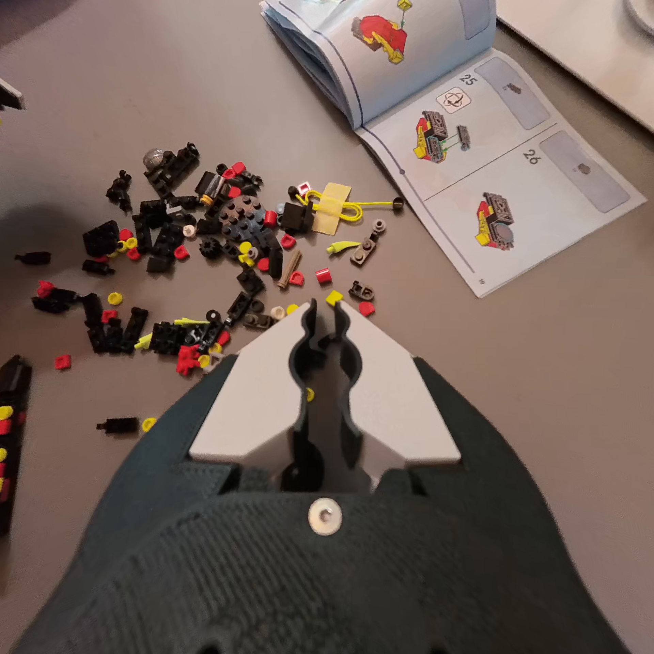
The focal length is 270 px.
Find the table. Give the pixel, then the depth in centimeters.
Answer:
(495,354), 14.4 centimeters

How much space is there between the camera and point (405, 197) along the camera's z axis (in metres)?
0.168

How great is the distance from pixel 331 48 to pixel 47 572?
0.335m

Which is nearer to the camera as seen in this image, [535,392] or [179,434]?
[179,434]

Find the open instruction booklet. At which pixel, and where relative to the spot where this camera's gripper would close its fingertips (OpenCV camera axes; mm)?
[478,159], offset (90, -85, 11)

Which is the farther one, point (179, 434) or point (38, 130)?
point (38, 130)

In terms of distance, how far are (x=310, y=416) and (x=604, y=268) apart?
0.574 feet

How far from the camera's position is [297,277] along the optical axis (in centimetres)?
16.6

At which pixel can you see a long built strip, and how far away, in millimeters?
(10, 424), 165 millimeters

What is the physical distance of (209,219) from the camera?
179 mm

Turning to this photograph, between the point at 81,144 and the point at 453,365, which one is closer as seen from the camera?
the point at 453,365

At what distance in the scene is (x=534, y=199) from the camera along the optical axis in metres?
0.156

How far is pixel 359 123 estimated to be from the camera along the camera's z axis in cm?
17.5

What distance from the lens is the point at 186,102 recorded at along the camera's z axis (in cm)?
20.4

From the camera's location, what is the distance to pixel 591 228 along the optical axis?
0.149 m

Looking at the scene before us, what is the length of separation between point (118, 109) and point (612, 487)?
1.273 feet

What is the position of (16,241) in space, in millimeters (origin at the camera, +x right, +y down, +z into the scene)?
(-226, -62, 200)

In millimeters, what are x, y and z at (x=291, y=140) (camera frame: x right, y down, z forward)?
(-24, -126, 186)

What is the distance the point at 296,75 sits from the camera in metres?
0.195

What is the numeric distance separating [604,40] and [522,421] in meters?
0.231
